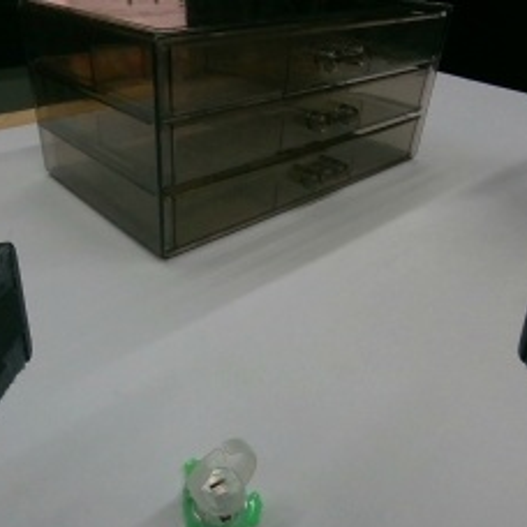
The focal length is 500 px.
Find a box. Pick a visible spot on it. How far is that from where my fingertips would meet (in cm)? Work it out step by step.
Where the fingertips would meet: at (283, 306), depth: about 11.2 cm
Box: at (218, 112), depth: about 22.9 cm
Forward = object depth - fingertip depth = 22.9 - 11.2 = 11.7 cm
Right of the fingertips: about -1.9 cm
Down from the fingertips: about -8.2 cm
Total distance = sqrt(forward^2 + right^2 + down^2) = sqrt(11.7^2 + (-1.9)^2 + (-8.2)^2) = 14.4 cm
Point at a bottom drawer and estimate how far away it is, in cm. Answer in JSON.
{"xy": [218, 206], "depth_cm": 25.8}
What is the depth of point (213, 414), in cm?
17.3
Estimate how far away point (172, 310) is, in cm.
21.8
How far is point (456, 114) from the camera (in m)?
0.480
